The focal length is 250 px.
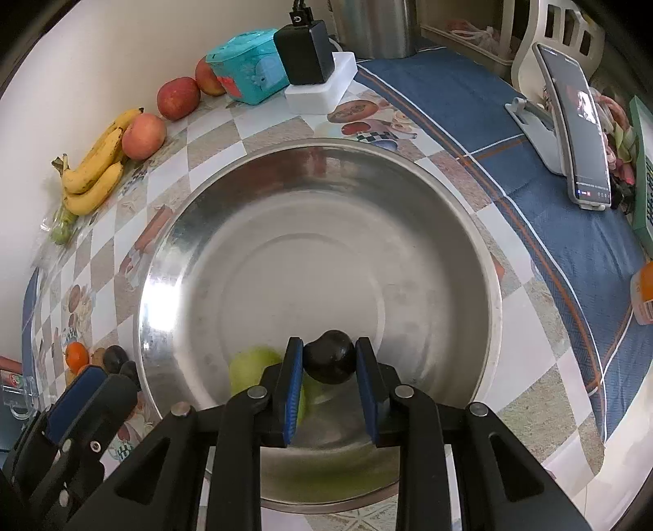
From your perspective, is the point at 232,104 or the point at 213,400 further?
the point at 232,104

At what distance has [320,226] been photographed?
0.562 feet

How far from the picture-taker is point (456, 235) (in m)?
0.124

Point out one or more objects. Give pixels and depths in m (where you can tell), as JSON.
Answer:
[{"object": "stand", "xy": [537, 137]}, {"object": "green fruit", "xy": [253, 366], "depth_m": 0.135}, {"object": "large steel bowl", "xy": [408, 180], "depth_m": 0.139}, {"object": "dark round fruit", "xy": [329, 362], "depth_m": 0.112}, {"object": "white block", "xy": [318, 97], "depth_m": 0.194}]

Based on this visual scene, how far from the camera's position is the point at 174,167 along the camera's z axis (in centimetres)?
23.5

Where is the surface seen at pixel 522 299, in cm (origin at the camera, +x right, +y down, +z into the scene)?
(13.0, 1.2, 12.7)

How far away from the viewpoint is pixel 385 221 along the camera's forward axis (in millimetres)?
159

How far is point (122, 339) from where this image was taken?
0.602ft

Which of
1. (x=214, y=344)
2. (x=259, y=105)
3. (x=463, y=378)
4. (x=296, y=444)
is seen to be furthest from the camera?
(x=259, y=105)

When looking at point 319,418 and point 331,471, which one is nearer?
point 331,471

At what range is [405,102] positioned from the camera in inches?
7.84

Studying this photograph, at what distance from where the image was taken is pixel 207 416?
0.231 feet

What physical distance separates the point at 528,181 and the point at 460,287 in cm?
13.7

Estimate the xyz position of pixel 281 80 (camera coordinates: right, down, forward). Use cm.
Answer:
(-5.4, -24.7, 23.2)

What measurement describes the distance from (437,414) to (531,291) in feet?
0.412

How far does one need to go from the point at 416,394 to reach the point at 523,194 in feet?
0.609

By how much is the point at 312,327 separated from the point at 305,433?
6.8cm

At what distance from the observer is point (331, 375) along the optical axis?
0.374ft
